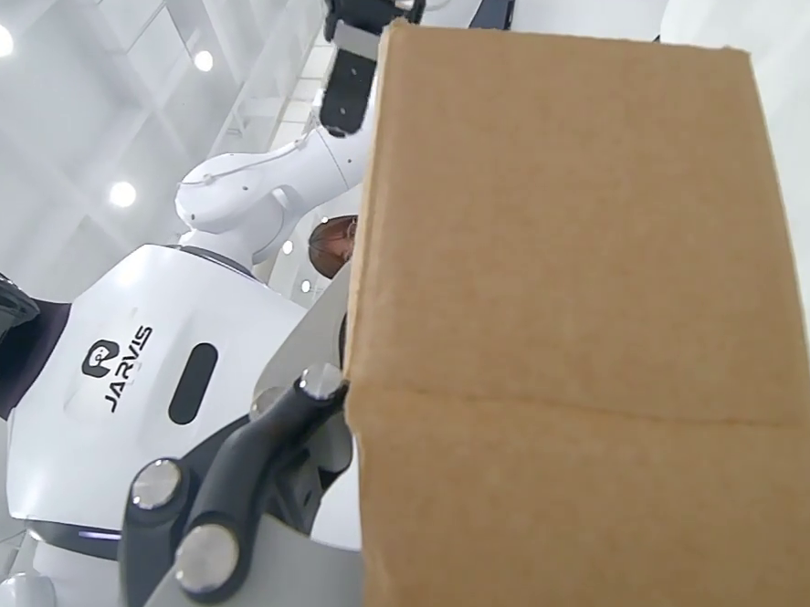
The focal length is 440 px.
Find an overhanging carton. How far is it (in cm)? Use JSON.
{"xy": [604, 507], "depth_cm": 5.1}
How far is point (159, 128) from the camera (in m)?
4.495
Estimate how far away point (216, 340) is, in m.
0.389
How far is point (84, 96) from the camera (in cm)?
396.1
